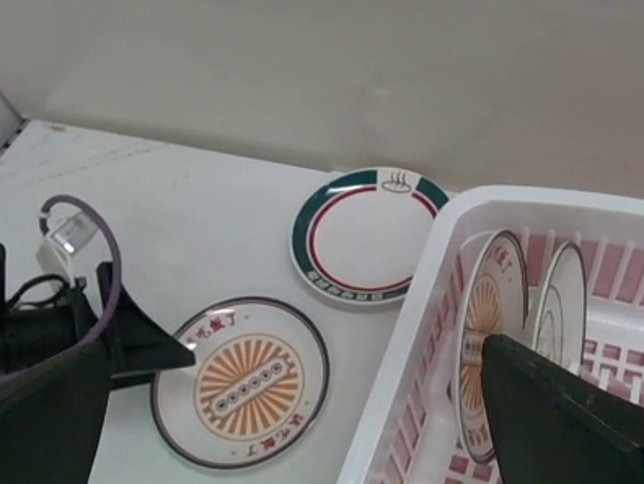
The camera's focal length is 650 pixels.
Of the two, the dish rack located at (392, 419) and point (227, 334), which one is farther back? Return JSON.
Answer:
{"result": "point (227, 334)"}
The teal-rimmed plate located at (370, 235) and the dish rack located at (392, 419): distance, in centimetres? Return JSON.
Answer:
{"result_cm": 28.5}
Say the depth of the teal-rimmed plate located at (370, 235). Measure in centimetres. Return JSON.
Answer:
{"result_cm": 69.6}
